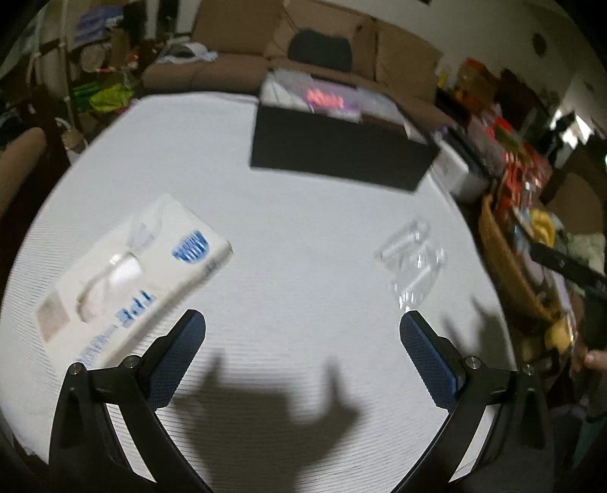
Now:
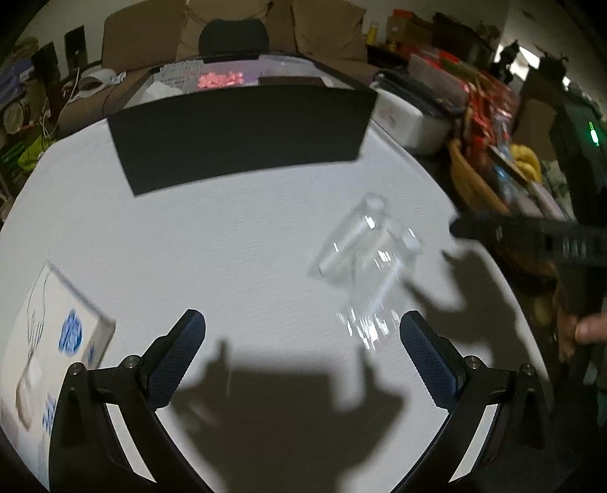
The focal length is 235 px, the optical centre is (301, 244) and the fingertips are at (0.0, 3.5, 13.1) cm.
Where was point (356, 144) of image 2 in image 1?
[415, 181]
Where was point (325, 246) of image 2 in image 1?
[387, 242]
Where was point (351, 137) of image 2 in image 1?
[413, 175]
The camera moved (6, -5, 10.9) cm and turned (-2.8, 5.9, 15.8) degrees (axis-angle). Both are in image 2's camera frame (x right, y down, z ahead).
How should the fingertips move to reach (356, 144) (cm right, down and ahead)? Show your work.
Match in image 1: (415, 181)
Lens distortion: too large to triangulate
Depth by eye ≈ 31.1 cm
Right of the camera ≈ 7.9 cm
Down from the camera ≈ -14.5 cm
Offset = (right, down, depth) - fingertips = (7.9, -14.5, 31.1) - (0.0, 3.5, 13.1) = (7.9, -18.0, 18.0) cm
Would closing now pinch that exact spot? no
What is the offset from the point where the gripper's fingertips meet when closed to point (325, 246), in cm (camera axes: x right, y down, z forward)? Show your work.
Match in image 1: (387, 242)
Lens distortion: too large to triangulate
Depth by eye ≈ 23.1 cm
Right of the camera = (x - centre x) × depth / focal length = (325 - 301) × 23.1 / 235 = 2.4 cm
Down from the camera = (y - centre y) × depth / focal length = (246 - 244) × 23.1 / 235 = 0.2 cm
Offset = (right, down, depth) - fingertips = (2.4, 0.2, 23.1) - (0.0, 3.5, 13.1) = (2.4, -3.3, 10.0) cm
Would closing now pinch that exact spot? no
